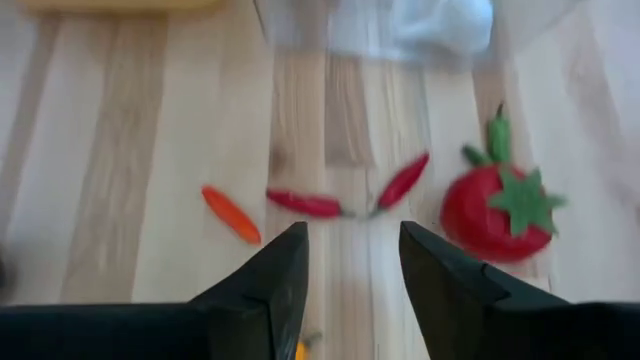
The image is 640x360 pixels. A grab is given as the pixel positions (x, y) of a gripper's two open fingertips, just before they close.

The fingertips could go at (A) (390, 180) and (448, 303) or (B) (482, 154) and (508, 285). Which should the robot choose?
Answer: B

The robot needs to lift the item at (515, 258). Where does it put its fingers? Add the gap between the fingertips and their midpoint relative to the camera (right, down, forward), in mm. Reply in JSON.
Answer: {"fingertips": [[463, 159], [515, 279]], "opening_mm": 85, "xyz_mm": [111, 23, 217]}

